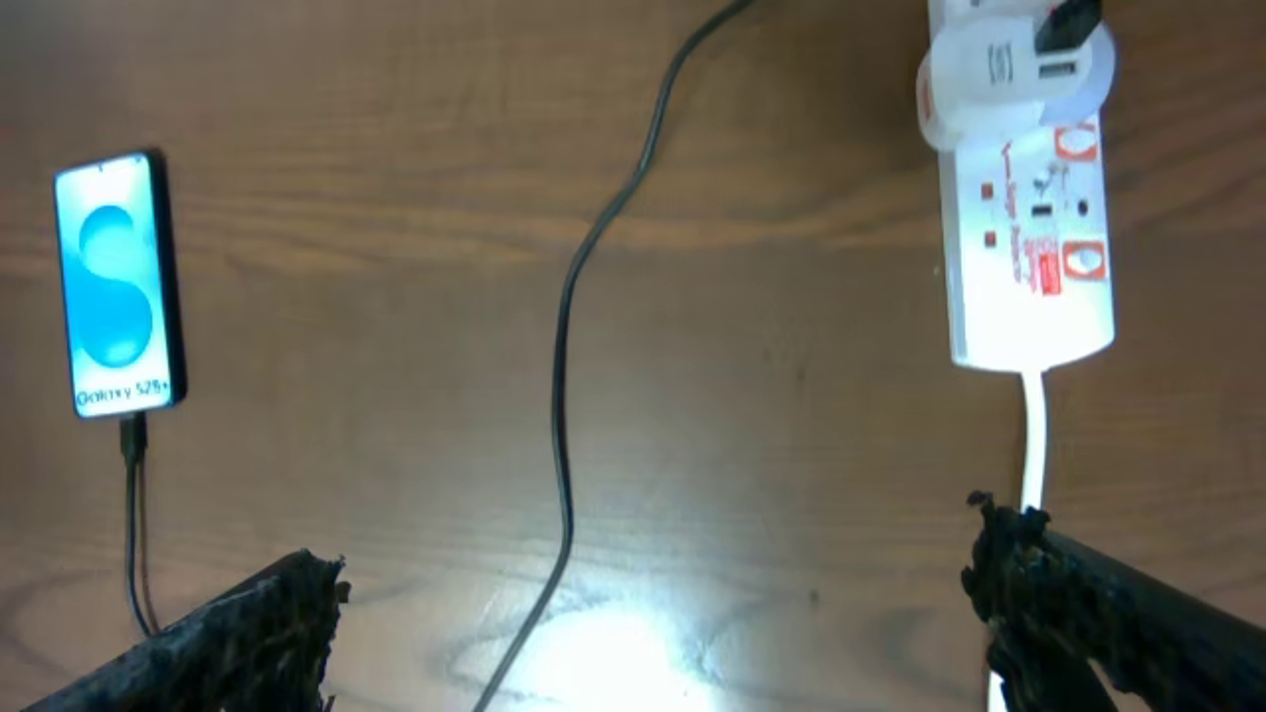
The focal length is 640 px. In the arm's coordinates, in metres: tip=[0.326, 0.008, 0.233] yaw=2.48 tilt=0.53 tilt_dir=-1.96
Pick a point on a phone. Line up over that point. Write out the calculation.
Phone: at (125, 345)
Going straight down, the gripper lands at: (703, 456)
Error right in the image: about -0.347 m
Error up in the image: about 0.061 m
Image right, in the arm's axes = (cos(yaw), sin(yaw)) = (cos(2.48), sin(2.48)) = (-0.789, 0.614)
Image up, in the arm's axes = (-sin(yaw), cos(yaw)) = (-0.614, -0.789)
Move = error right * image right + error up * image up = -0.347 * (-0.789, 0.614) + 0.061 * (-0.614, -0.789) = (0.236, -0.261) m
Goal = tip + move = (0.326, 0.008) + (0.236, -0.261) = (0.562, -0.253) m
Distance to move = sqrt(0.236^2 + (-0.261)^2) = 0.352 m
Lined up to begin with (within 0.02 m)? 0.352 >= 0.02, so no
